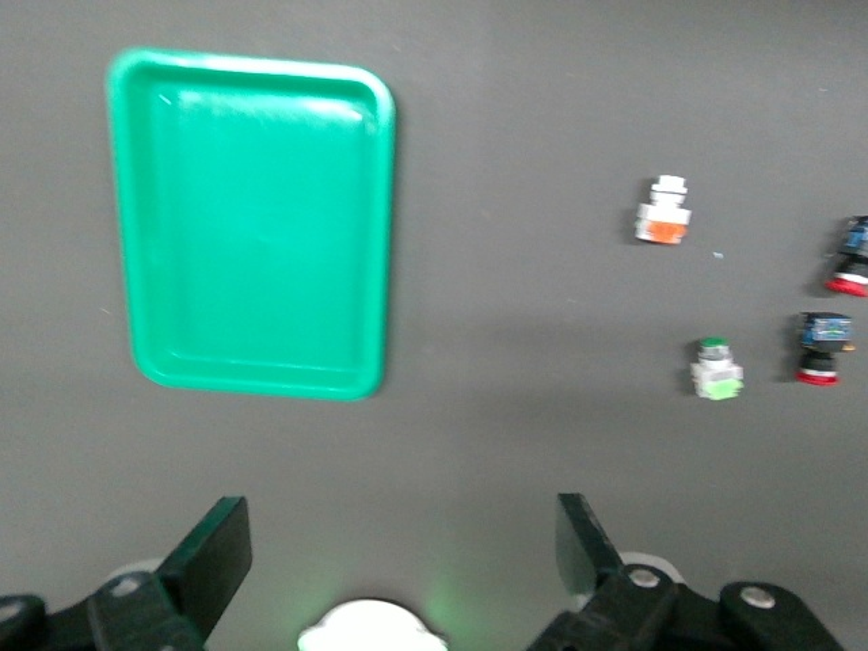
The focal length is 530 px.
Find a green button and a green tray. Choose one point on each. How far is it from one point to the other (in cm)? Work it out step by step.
Green button: at (715, 370), depth ≈ 55.7 cm
Green tray: at (252, 231), depth ≈ 54.4 cm
Offset across the image ≈ 50.9 cm
Depth offset = 55.7 - 54.4 = 1.3 cm
Total distance = √(offset across the image² + depth offset²) = √(50.9² + 1.3²) = 50.9 cm
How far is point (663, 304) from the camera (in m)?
0.56
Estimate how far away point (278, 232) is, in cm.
54.4
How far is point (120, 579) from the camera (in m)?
0.11
